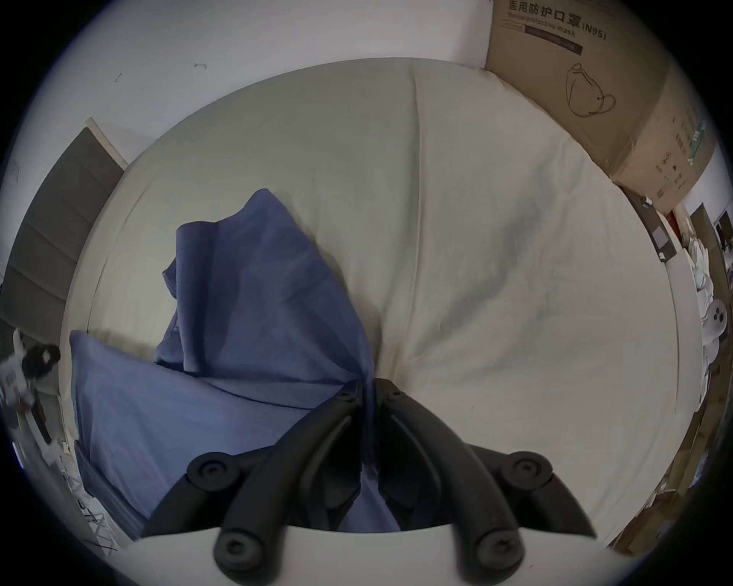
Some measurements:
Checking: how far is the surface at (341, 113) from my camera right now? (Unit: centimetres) Roughly 22.0 centimetres.
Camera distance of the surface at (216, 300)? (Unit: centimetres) Roughly 14.3 centimetres.
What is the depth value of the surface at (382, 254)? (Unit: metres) Roughly 0.140 metres.
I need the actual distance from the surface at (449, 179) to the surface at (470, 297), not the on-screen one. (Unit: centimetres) Roughly 10.7 centimetres.
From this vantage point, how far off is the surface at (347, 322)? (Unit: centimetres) Roughly 12.7 centimetres.
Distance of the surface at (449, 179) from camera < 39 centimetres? Yes.
